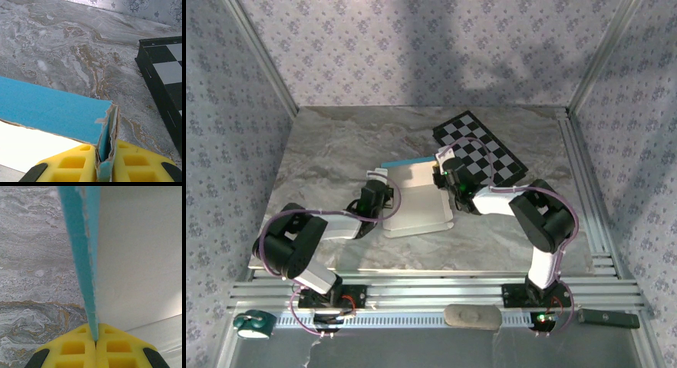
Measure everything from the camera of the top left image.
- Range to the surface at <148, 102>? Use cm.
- The camera is 21.6 centimetres from the surface at <148, 102>.
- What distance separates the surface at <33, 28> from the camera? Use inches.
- Roughly 13.9 inches.
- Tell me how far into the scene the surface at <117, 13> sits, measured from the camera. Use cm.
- I'd say 38.9 centimetres.
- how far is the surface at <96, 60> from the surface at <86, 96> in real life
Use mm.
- approx 82 millimetres
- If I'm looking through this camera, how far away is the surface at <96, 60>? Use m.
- It's 0.276 metres away.
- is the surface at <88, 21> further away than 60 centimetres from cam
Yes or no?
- no
